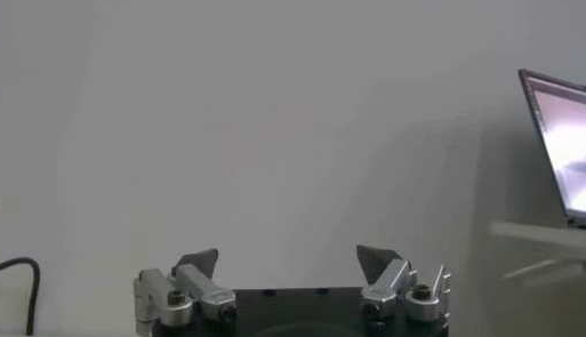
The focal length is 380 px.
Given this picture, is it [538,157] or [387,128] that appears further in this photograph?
[538,157]

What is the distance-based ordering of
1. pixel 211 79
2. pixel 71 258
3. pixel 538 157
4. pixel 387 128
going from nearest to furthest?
1. pixel 71 258
2. pixel 211 79
3. pixel 387 128
4. pixel 538 157

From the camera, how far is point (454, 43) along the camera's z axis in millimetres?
689

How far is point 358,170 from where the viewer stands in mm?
616

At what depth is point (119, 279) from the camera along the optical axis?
1.623 ft

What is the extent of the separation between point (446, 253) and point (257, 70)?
448 millimetres

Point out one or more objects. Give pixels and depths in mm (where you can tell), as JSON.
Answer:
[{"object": "laptop", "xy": [584, 146], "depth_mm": 624}, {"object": "black cable", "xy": [16, 262]}]

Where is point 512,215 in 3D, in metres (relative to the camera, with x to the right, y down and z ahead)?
(0.411, 0.088, 0.716)

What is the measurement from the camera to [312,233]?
590mm

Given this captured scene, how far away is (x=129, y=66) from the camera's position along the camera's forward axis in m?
0.515

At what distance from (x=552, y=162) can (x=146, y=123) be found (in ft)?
1.965

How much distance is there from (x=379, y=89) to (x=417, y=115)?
0.084 meters

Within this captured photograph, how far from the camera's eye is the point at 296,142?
58.6 cm

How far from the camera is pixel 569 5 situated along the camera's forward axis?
2.611ft

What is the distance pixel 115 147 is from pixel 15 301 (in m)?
0.228

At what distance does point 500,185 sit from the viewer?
0.712 metres

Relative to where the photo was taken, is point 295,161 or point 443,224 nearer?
point 295,161

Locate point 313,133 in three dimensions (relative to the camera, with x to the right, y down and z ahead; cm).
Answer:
(3.1, -5.5, 59.5)
